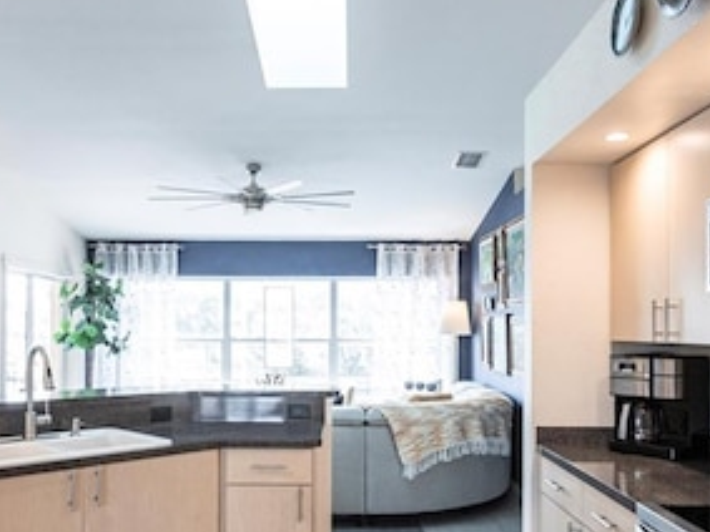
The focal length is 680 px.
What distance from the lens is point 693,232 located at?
2.19 meters

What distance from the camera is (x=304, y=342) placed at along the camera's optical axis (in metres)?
7.82

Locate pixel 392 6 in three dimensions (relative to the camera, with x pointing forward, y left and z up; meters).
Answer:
(3.61, -0.18, 1.28)

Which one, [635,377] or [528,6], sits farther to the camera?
[528,6]

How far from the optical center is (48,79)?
428 centimetres

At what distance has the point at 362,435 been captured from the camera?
14.9 ft

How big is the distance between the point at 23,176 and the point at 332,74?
10.3 ft

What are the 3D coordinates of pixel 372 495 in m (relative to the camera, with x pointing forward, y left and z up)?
(4.45, -0.12, -1.57)

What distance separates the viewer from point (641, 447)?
8.15ft

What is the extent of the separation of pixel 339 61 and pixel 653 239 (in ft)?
8.52

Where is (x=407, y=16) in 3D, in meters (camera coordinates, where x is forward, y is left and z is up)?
(3.68, -0.27, 1.26)

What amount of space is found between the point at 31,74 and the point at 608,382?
3.70m

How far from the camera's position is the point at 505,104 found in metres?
4.60

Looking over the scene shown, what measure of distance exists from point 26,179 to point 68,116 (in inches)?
63.6

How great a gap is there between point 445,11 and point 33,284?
4.82 m

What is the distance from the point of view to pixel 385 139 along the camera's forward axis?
5.18m

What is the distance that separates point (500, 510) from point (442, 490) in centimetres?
64

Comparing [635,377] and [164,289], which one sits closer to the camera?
[635,377]

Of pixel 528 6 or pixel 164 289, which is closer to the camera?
pixel 528 6

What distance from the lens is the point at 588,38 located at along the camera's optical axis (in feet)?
7.79

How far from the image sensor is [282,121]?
4855mm

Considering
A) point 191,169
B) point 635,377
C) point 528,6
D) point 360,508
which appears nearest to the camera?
point 635,377

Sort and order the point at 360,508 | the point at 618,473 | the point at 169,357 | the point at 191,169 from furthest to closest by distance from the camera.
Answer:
1. the point at 169,357
2. the point at 191,169
3. the point at 360,508
4. the point at 618,473
